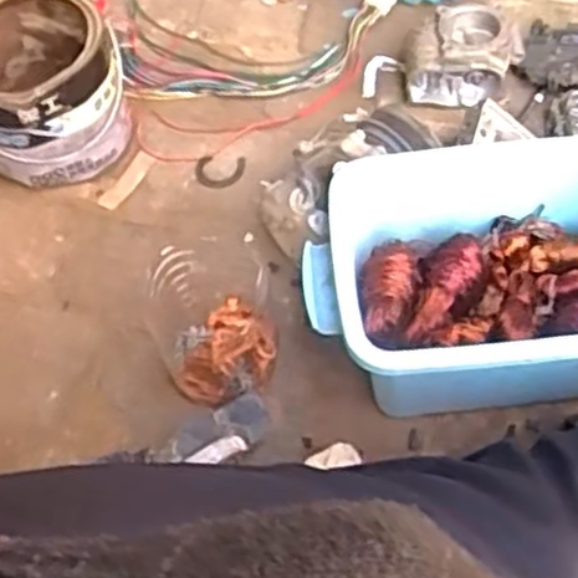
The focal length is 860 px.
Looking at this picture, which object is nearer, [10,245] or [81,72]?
[81,72]

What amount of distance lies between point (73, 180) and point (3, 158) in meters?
0.079

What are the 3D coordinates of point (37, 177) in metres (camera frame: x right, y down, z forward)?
(-0.258, -0.117, 0.904)

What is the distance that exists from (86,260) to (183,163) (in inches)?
5.98

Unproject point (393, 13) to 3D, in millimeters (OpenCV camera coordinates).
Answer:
(126, -335, 1010)

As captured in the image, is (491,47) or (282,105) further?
(282,105)

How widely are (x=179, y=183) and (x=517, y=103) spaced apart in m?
0.379

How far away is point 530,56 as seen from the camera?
941 mm

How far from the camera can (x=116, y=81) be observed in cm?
88.9

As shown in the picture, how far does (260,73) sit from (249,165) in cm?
14.1

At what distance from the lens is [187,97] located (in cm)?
99.8

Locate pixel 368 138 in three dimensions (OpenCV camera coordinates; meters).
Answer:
(0.075, -0.142, 0.793)

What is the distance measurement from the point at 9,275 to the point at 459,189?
1.527ft

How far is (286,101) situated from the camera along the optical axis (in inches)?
38.30

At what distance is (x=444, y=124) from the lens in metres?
0.930

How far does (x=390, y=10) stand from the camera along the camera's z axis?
3.317 ft

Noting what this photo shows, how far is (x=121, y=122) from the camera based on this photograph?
935 mm

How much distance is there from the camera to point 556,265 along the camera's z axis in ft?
2.403

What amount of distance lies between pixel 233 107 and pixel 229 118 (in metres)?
0.018

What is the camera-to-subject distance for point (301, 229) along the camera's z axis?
768mm
